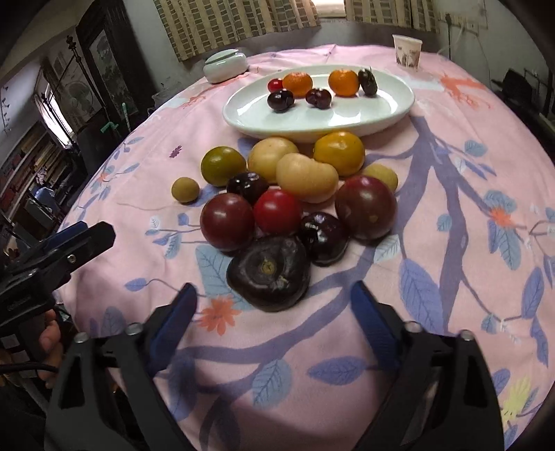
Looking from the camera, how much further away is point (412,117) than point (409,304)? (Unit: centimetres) Around 10.1 cm, I think.
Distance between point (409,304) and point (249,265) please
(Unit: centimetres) Roughly 9.8 cm in a straight line.
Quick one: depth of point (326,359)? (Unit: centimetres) Close to 8.2 cm.
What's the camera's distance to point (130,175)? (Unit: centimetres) Point (130,175) sits about 29.3 cm away.
